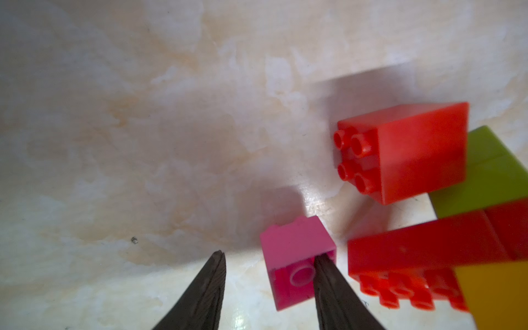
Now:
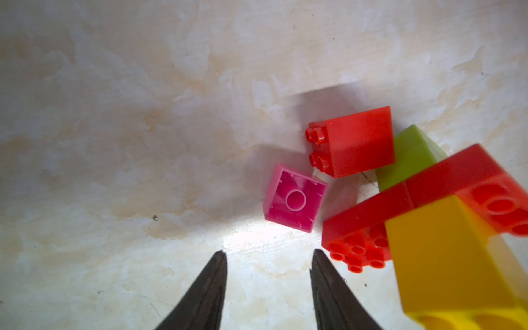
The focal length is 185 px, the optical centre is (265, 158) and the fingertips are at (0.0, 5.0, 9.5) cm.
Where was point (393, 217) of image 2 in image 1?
[470, 264]
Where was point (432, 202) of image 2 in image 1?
out of view
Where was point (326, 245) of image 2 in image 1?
[355, 276]
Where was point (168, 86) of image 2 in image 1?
[143, 60]
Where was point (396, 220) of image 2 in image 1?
[475, 269]
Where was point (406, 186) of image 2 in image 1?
[487, 219]
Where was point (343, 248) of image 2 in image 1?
[379, 283]
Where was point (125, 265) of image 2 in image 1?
[99, 297]
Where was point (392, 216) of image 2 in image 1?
[469, 263]
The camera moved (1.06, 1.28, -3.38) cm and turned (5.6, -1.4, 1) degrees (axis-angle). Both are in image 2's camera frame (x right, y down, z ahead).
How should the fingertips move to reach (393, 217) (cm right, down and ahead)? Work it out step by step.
Match in image 1: (470, 264)
Lens distortion: small
Corrected for the turn = (470, 264) rotated by (-5.6, 1.4, -1) degrees = (496, 289)
Shift in x = 496 − 393 = 103 px
Pixels from centre = 496 − 265 = 231 px
Depth = (focal length × move right − pixels from centre × move ahead) / shift = (185 × 1.06 − 231 × (-3.38)) / 103 = (196.1 − (-780.78)) / 103 = 976.88 / 103 = 9.5 cm
Right of the camera = (x − centre x) × depth / focal length = (393 − 265) × 9.5 / 185 = 6.6 cm
Down from the camera = (y − centre y) × depth / focal length = (217 − 158) × 9.5 / 185 = 3.0 cm
Offset = (right, down, depth) − fingertips = (6.6, 3.0, 9.5) − (0.0, 5.0, 9.5) = (6.6, -2.0, 0.0) cm
Between the fingers? no
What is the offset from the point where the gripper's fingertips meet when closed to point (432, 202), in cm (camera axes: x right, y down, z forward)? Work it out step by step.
Match in image 1: out of view, so can't triangulate
Depth by eye ≈ 8.2 cm
Right of the camera = (x − centre x) × depth / focal length = (432 − 265) × 8.2 / 185 = 7.4 cm
Down from the camera = (y − centre y) × depth / focal length = (202 − 158) × 8.2 / 185 = 2.0 cm
Offset = (right, down, depth) − fingertips = (7.4, 2.0, 8.2) − (0.0, 5.0, 9.5) = (7.4, -3.0, -1.3) cm
Between the fingers? no
